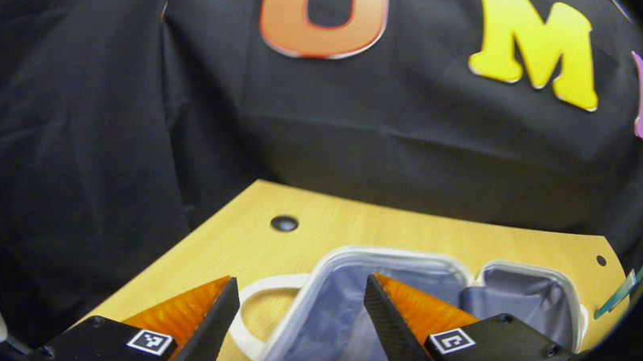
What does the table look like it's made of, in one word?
Wood
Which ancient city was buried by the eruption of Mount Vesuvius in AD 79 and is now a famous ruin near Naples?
Pompeii
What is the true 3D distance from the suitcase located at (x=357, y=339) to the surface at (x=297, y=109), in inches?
18.6
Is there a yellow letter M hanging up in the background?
Yes, a yellow letter M is up on the dark backdrop.
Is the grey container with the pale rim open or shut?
Open
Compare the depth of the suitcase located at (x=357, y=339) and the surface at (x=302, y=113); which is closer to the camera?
suitcase located at (x=357, y=339)
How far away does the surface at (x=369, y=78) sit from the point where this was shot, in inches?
17.9
